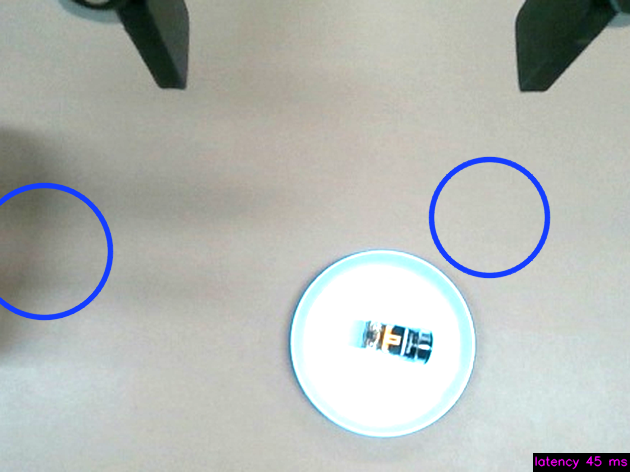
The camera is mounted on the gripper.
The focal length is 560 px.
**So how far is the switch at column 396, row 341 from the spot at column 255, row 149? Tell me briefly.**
Roughly 0.256 meters.

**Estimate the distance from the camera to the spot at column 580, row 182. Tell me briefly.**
Close to 0.618 meters.

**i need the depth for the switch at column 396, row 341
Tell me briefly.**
0.544 meters.

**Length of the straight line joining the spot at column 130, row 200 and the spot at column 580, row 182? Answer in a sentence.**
My estimate is 0.490 meters.

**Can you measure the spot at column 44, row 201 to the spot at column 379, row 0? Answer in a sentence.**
It's about 0.436 meters.

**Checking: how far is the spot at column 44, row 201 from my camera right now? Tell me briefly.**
Depth: 0.600 meters.

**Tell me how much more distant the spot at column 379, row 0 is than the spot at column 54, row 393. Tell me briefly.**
Roughly 0.100 meters.

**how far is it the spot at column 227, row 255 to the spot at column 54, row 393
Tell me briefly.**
roughly 0.225 meters

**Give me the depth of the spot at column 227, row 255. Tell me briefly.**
Depth: 0.592 meters.

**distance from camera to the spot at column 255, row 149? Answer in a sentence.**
It's about 0.617 meters away.

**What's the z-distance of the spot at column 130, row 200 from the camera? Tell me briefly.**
Around 0.602 meters.

